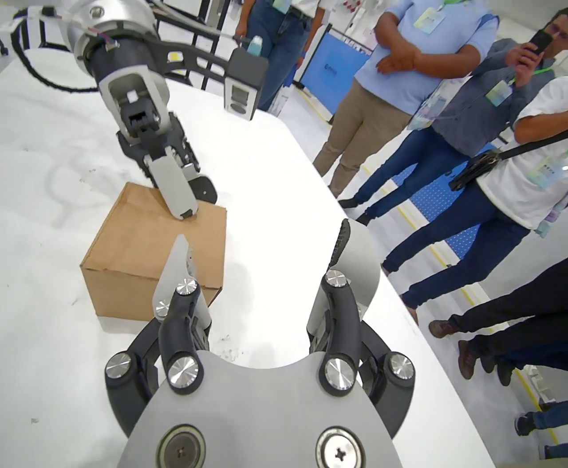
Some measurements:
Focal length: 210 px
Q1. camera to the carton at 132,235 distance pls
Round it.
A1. 15cm.

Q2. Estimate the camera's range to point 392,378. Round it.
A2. 6cm.

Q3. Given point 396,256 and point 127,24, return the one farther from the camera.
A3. Point 396,256.

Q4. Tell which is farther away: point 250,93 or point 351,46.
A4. Point 351,46.

